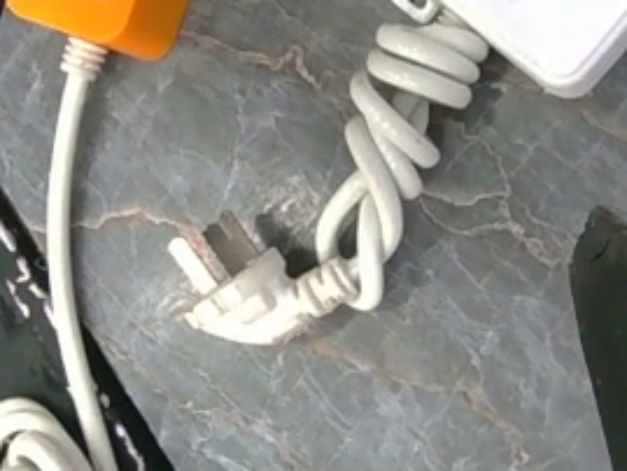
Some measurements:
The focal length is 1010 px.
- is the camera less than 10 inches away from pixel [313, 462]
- no
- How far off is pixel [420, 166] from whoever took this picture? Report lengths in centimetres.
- 27.9 centimetres from the camera.
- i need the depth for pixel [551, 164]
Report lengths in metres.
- Maybe 0.287 metres.
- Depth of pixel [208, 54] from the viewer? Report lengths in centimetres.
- It's 32.3 centimetres away.
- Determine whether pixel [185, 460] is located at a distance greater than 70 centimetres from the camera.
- no
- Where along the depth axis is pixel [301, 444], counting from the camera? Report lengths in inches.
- Its depth is about 12.3 inches.
